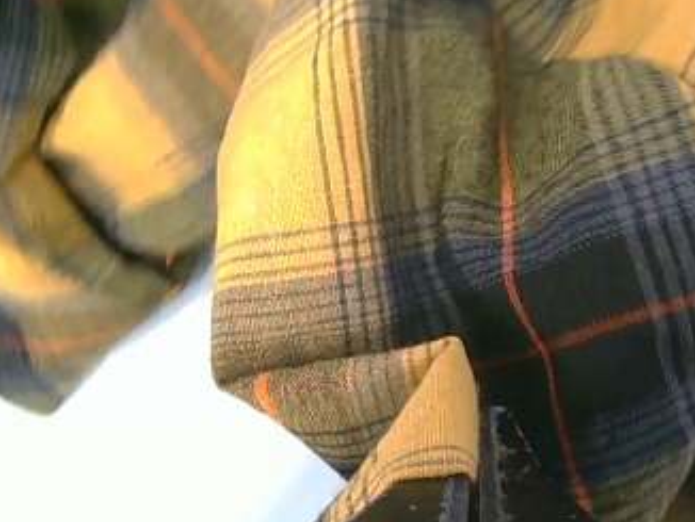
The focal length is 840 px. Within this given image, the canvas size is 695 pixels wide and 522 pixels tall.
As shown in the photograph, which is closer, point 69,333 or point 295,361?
point 295,361

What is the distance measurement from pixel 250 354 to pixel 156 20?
132mm

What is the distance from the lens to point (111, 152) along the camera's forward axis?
0.924 ft

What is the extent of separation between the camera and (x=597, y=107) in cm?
16.8

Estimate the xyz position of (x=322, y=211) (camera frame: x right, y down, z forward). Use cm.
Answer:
(-0.5, -0.9, 16.2)

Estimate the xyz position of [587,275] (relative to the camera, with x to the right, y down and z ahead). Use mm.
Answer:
(46, 2, 158)

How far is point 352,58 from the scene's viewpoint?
0.165m

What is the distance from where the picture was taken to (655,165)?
158mm

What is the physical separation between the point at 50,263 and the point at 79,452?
91 mm

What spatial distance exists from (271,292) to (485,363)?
44mm

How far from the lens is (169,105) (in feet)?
0.877

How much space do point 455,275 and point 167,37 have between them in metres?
0.139

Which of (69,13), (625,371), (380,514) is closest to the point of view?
(380,514)

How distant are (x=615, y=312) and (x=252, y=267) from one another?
0.071 metres

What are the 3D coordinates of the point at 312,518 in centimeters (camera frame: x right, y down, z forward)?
(-1.4, 9.6, 31.2)

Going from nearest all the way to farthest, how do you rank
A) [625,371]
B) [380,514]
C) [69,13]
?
[380,514] → [625,371] → [69,13]

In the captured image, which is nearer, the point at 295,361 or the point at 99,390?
the point at 295,361

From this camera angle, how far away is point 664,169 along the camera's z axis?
6.20 inches

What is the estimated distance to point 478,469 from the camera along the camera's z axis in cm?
10.8

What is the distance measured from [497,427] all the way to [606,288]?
4.6 cm

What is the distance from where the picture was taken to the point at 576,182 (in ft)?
0.532

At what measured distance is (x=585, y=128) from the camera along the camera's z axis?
16.7 centimetres

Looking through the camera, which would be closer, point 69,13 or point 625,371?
point 625,371
